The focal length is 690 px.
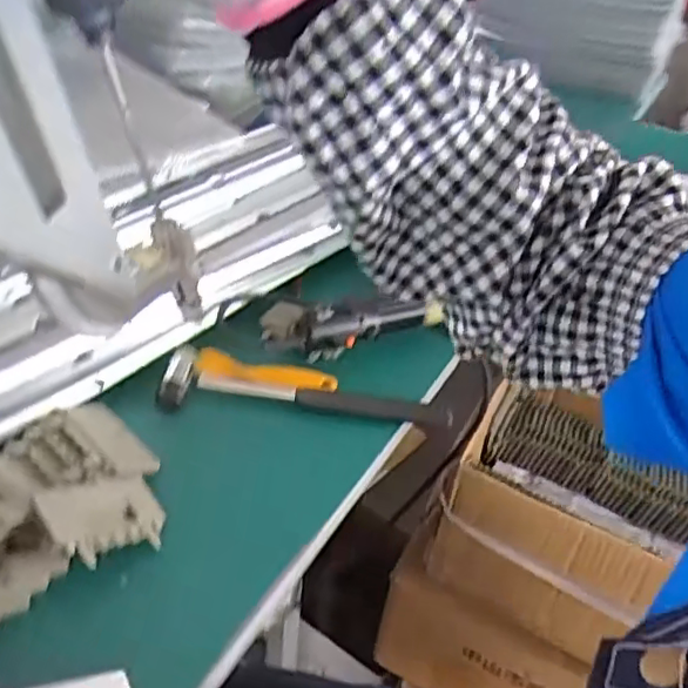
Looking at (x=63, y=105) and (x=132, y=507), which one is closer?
(x=63, y=105)

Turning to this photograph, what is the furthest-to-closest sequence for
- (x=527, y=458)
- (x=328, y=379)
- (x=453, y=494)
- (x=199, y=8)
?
(x=527, y=458) → (x=453, y=494) → (x=328, y=379) → (x=199, y=8)

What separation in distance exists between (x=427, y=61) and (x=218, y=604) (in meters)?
0.526

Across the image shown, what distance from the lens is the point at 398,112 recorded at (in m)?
0.251

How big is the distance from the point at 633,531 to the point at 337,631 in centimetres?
41.3

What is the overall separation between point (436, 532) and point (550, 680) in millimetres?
200

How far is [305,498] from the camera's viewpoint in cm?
63.1

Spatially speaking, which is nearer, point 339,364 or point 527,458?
point 339,364

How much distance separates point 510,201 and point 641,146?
72.1cm

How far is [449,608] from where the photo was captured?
0.754 m

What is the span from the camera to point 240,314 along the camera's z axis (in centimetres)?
65.7

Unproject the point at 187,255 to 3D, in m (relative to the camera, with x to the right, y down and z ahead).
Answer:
(-0.067, -0.038, 0.295)

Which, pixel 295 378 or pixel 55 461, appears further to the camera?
pixel 295 378

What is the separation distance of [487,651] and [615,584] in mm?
189

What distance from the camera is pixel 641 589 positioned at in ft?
2.070

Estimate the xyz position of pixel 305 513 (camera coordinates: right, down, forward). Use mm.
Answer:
(-35, 155, 633)

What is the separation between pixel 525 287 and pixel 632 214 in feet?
0.179

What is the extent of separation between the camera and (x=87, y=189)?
0.701ft

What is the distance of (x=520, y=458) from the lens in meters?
0.841

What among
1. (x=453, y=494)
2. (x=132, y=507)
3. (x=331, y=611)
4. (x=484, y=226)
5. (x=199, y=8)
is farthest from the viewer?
(x=331, y=611)

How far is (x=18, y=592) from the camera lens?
422 millimetres

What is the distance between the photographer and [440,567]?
740 mm

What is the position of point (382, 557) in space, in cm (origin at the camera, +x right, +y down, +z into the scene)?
(5.0, 28.2, 91.6)
